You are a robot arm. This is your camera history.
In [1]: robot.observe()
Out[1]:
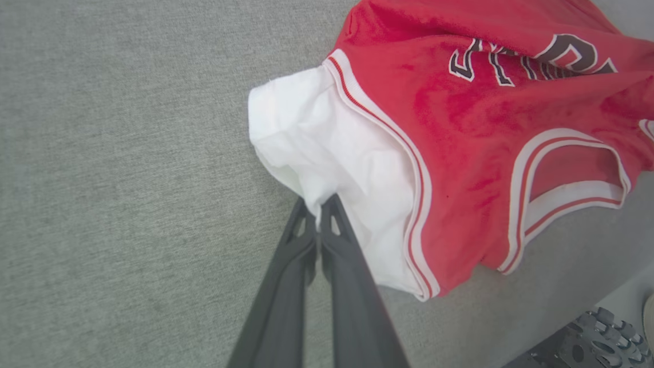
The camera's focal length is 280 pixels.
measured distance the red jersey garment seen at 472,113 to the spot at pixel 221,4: 190 mm
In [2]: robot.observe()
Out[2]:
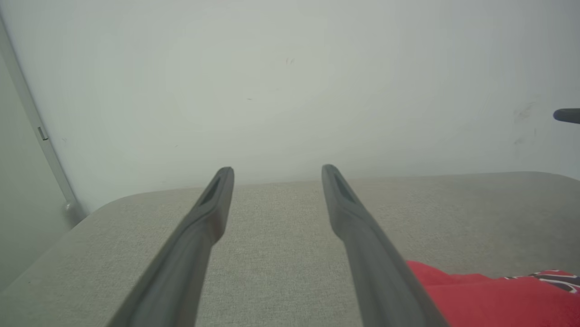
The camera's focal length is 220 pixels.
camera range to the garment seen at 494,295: 195 mm
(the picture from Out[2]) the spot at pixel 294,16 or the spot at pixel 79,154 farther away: the spot at pixel 79,154
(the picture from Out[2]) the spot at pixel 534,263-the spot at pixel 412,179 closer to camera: the spot at pixel 534,263
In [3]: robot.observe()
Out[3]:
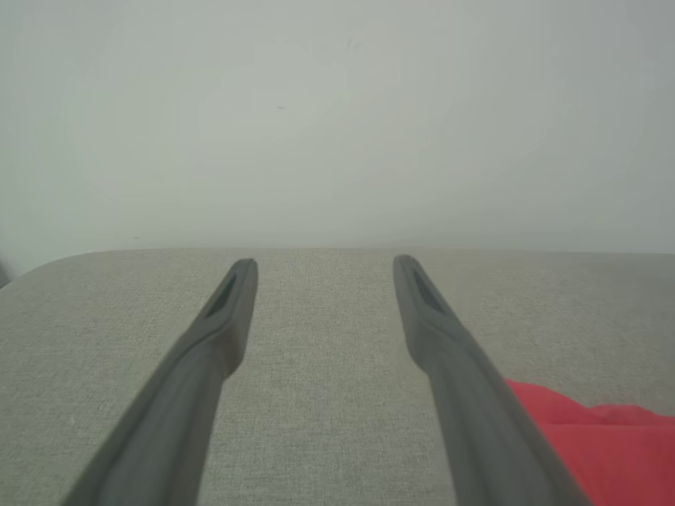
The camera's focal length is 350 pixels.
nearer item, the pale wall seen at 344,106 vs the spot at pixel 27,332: the spot at pixel 27,332
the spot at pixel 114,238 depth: 641 mm
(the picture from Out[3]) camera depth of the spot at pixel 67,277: 398 mm
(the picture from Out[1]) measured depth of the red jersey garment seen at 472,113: 187 mm
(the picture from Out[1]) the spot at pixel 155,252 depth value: 151 mm
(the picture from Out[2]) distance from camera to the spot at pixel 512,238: 308 mm
